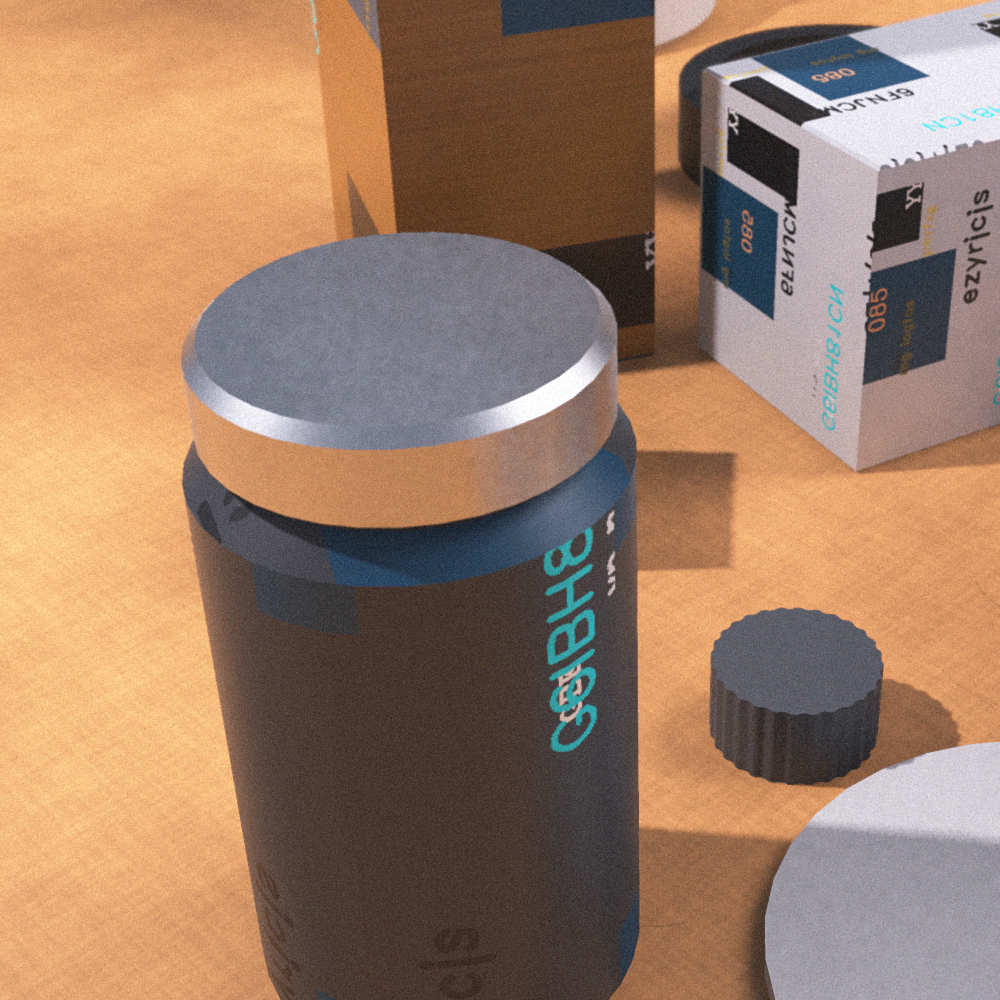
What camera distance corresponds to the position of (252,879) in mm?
273

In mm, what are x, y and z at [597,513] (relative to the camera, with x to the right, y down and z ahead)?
(12, 2, 229)

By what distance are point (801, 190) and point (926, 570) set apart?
87 mm

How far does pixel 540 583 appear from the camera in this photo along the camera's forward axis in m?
0.23

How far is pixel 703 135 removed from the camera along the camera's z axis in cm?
42.6

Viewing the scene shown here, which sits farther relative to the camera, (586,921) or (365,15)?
(365,15)

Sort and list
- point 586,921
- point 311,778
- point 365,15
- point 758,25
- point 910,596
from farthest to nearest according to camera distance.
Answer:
1. point 758,25
2. point 365,15
3. point 910,596
4. point 586,921
5. point 311,778

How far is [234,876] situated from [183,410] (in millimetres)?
162

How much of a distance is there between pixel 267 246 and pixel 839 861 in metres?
0.28

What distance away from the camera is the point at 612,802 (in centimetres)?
25.8

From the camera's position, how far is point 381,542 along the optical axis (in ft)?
0.72

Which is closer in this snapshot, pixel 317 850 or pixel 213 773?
pixel 317 850

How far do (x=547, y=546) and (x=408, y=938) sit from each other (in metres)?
0.07

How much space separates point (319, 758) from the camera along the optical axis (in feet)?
0.78

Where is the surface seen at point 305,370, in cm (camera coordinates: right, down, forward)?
(-2.4, -1.6, 22.3)

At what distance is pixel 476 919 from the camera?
25.1 centimetres

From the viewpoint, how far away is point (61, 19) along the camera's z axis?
69.6 centimetres

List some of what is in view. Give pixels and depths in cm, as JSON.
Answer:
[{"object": "cap", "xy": [795, 695], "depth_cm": 31.9}]
